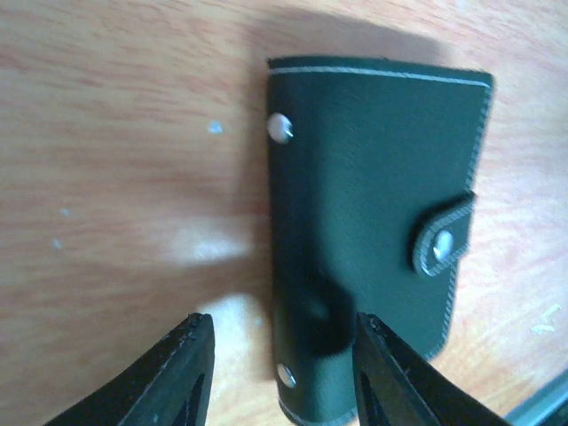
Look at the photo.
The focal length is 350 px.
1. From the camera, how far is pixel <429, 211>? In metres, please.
Somewhere near 0.105 metres.
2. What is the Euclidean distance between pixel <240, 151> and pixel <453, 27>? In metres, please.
My estimate is 0.093 metres.
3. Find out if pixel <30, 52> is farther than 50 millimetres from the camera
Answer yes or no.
yes
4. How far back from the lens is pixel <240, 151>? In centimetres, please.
9.1 centimetres or so.
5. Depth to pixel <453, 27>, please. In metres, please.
I'd estimate 0.123 metres.
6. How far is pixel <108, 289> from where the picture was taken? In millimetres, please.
The depth is 82 millimetres.
